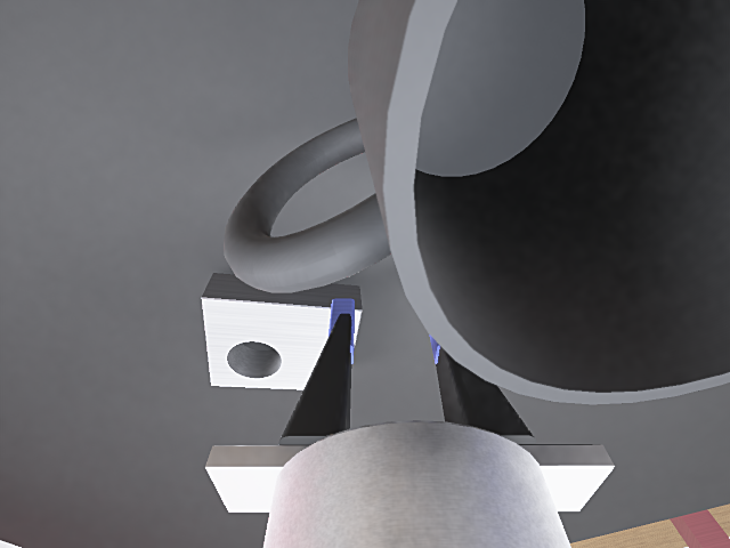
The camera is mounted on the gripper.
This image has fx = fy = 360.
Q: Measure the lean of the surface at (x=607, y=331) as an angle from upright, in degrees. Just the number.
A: 0
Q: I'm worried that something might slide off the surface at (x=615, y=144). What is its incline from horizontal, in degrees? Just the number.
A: 90
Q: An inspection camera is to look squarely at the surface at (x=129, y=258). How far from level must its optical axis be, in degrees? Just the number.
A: 90
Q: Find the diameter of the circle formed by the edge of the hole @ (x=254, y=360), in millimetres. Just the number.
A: 25
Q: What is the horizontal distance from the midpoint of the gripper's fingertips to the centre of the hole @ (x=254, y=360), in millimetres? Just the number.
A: 71
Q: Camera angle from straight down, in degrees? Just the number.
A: 35
